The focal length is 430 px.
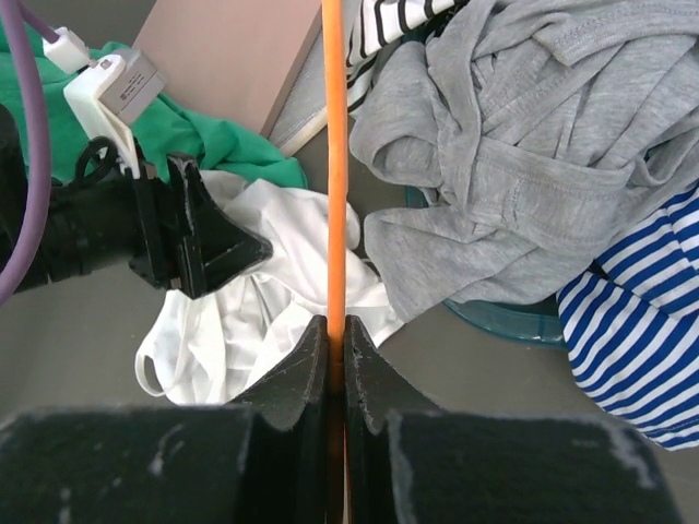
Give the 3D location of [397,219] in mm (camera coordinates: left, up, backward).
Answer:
(-30, 29, -270)

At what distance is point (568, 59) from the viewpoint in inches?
7.71

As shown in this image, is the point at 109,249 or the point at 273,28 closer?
the point at 109,249

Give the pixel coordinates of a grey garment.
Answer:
(492, 197)

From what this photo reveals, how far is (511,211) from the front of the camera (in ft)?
0.747

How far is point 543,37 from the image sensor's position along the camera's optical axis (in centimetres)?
20.2

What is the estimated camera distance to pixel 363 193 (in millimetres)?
384

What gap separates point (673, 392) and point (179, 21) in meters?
0.570

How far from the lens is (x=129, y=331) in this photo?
0.426 m

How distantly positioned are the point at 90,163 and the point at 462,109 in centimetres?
24.6

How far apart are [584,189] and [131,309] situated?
0.412m

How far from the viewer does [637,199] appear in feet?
0.678

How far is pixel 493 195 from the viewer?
0.236 meters

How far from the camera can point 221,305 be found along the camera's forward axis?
0.373m

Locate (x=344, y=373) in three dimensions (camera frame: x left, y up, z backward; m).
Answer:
(0.001, -0.024, -0.093)

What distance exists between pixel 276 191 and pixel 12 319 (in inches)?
14.14

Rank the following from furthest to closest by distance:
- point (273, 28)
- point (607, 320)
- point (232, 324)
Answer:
point (273, 28) > point (232, 324) > point (607, 320)

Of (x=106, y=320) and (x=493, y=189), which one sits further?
(x=106, y=320)
